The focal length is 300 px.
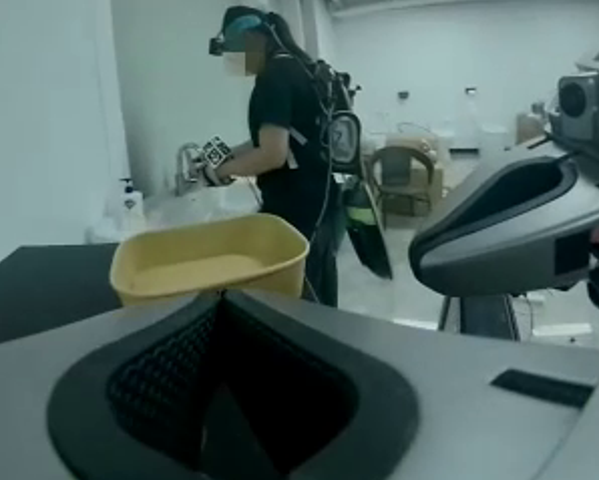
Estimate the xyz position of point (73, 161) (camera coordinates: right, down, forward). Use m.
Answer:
(-0.770, -0.234, 0.830)

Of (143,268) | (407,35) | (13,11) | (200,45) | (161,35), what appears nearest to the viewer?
(143,268)

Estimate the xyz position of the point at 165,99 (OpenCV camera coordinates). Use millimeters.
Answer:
(-689, -728, 1365)

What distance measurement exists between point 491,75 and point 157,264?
17.195 feet

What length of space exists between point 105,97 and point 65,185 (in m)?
0.38

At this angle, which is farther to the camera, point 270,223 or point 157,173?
point 157,173

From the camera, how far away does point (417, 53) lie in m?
3.91

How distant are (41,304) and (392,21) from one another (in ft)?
16.45

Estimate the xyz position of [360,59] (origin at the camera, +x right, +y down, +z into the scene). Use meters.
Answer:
(1.023, -2.542, 3.991)

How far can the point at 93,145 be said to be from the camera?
896 millimetres

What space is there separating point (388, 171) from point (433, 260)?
9.582 ft

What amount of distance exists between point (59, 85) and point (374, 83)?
431.8cm

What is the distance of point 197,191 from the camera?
143.4 cm

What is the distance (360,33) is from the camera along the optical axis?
3.84 m

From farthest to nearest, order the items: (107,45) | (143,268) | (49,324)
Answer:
(107,45) > (143,268) > (49,324)

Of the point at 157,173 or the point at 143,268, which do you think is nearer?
the point at 143,268

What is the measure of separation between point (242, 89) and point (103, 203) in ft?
5.41

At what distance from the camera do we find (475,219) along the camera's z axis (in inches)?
5.80

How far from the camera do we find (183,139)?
5.161ft

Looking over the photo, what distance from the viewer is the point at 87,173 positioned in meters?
0.90

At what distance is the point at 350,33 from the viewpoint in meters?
3.84

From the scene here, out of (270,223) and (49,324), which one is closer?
(49,324)

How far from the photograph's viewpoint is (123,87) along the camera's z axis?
106.8cm
